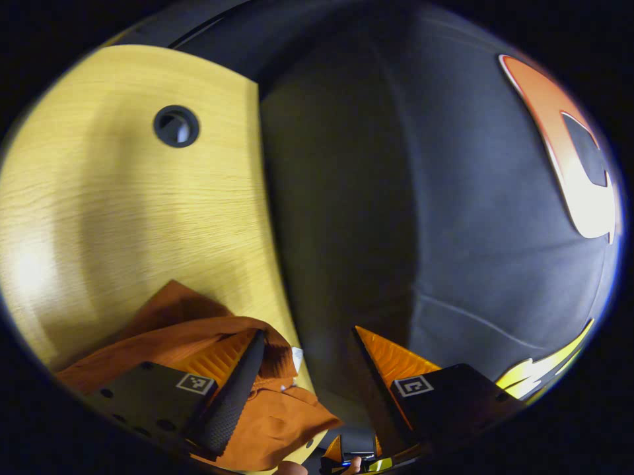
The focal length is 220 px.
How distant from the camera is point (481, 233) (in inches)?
7.02

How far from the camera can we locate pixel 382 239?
0.239 metres

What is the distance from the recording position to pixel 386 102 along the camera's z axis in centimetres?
18.0

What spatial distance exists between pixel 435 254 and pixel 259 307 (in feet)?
1.003

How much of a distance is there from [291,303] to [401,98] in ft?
1.487

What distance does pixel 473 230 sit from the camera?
18.2cm

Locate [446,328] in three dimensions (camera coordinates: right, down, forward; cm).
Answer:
(16.7, 13.0, 20.9)

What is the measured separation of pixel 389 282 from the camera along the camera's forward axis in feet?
0.796

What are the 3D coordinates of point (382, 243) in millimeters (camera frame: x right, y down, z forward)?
(77, 7, 239)

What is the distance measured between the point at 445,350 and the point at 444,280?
13.0cm

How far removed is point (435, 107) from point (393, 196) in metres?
0.130

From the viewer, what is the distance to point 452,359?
0.211m

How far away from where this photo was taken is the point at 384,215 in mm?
230

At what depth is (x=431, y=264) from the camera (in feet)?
0.678

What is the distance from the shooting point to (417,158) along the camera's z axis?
188mm

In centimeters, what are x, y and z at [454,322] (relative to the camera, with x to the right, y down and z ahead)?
(17.4, 11.9, 20.4)

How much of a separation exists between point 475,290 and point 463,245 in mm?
67

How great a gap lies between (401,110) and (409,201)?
11.7 cm
